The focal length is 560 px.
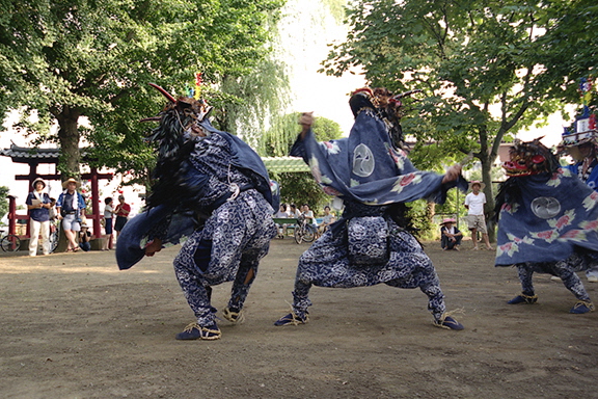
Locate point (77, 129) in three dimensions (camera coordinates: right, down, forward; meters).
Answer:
(-6.75, -2.13, 17.16)

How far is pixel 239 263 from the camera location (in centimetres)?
473

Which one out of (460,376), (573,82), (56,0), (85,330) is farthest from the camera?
(56,0)

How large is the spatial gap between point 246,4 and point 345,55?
505 centimetres

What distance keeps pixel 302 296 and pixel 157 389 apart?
2.02 m

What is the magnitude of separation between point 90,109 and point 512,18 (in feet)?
39.5

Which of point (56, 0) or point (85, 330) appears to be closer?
point (85, 330)

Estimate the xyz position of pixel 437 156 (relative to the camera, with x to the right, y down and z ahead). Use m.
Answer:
(4.65, -1.44, 18.82)

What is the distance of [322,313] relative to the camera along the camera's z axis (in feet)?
18.4

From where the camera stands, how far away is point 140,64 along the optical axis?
17.0 metres

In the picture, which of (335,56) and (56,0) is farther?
(335,56)

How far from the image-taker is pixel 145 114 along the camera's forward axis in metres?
18.6

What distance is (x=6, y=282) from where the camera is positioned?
8.62 m

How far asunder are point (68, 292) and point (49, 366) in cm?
388

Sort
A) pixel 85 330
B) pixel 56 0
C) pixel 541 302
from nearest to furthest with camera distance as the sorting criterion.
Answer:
pixel 85 330
pixel 541 302
pixel 56 0

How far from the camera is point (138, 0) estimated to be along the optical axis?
53.2 ft

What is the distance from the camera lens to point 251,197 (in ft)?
15.2

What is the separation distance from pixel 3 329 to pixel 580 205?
5733 millimetres

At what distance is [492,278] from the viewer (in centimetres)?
849

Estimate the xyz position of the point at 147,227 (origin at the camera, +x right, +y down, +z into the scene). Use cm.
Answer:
(-129, 23, 480)

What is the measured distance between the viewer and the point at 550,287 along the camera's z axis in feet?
24.6

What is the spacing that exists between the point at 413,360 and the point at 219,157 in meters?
2.19

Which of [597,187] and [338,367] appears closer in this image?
[338,367]
